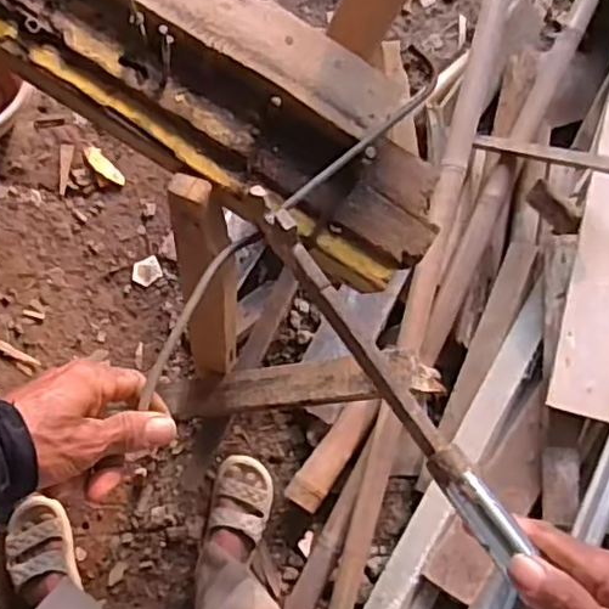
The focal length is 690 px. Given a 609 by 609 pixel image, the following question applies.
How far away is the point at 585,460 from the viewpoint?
1248 millimetres

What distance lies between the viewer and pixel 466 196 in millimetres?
1457

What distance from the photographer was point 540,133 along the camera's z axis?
148.7 cm

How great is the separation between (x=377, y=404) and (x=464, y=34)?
852 mm

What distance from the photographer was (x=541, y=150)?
1.382 metres

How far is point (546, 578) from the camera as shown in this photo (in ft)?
1.270

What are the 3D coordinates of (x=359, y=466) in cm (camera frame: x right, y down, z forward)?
(9.7, 30.8, 129.1)

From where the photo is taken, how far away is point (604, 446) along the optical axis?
1.215 m

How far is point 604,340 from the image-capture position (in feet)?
4.127

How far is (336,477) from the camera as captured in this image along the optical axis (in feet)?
4.316

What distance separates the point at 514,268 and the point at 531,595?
1075 mm

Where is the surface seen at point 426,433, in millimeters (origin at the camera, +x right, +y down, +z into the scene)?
(73, 82, 434)

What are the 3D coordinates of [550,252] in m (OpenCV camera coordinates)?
(0.452, -0.092, 1.362)

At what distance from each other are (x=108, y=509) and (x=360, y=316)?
62.5cm

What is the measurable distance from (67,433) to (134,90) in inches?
12.37

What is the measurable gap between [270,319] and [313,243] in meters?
0.521

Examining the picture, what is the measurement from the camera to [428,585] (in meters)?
1.231
